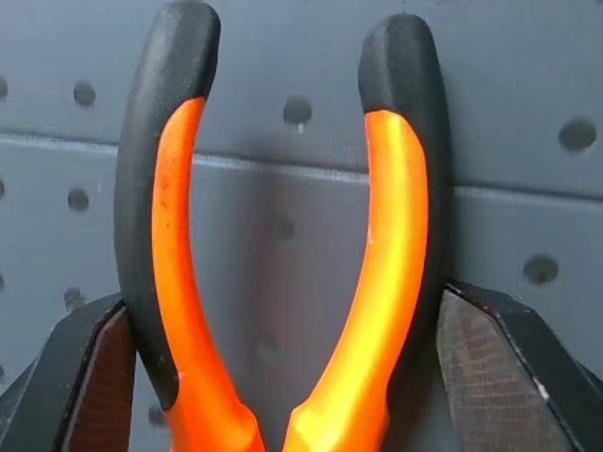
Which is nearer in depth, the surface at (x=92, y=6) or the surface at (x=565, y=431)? The surface at (x=565, y=431)
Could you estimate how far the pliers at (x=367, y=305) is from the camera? 3.7 inches
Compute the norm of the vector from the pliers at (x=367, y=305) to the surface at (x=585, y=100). 2.1 inches
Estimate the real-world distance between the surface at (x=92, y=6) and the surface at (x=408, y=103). 2.8 inches
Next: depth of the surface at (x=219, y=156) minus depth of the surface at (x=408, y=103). 0.9 inches
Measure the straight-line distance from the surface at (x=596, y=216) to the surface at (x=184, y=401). 3.1 inches
